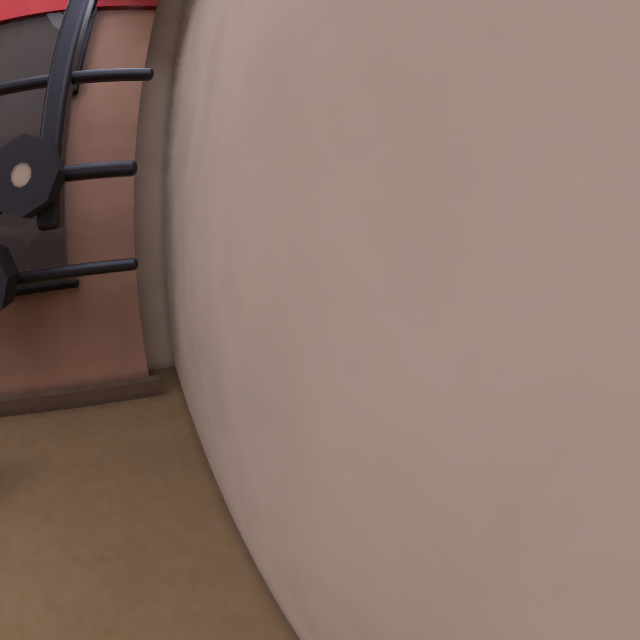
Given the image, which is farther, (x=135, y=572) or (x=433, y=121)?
(x=135, y=572)

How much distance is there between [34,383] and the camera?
3.601 feet

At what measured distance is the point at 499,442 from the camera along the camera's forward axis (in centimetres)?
11.3

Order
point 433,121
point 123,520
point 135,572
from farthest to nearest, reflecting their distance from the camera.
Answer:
1. point 123,520
2. point 135,572
3. point 433,121

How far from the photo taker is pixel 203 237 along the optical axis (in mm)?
566

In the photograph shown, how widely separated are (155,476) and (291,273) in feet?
3.212

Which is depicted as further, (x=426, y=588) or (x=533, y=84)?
(x=426, y=588)

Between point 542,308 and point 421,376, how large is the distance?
69 mm

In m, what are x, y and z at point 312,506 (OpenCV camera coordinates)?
(-0.007, 0.178, 0.283)

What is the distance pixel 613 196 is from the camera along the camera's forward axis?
0.216ft

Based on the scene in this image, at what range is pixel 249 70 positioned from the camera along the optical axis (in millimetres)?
302

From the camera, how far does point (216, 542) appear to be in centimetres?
69.7

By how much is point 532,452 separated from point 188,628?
2.573 feet

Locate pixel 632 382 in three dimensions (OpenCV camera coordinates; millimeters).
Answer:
(94, 19, 67)

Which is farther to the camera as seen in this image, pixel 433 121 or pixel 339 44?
pixel 339 44

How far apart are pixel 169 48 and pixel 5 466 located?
198.8 centimetres

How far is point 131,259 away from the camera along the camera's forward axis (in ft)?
2.968

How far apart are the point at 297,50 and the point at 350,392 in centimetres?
26.8

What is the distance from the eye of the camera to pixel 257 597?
555 millimetres

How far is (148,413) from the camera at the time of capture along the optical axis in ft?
4.035

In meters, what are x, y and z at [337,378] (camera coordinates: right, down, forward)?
(0.012, 0.039, 0.216)

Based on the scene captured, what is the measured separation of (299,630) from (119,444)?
915 mm

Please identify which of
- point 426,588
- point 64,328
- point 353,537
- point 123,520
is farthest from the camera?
point 64,328
